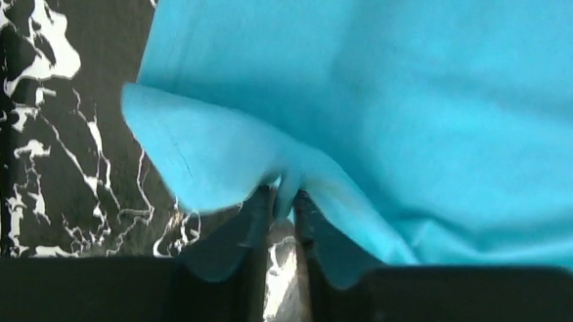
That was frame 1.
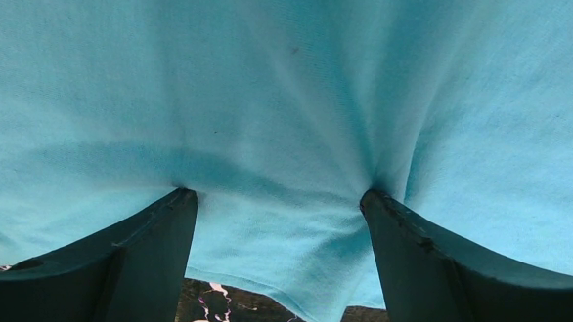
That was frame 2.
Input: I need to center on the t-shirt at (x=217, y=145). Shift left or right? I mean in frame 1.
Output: left
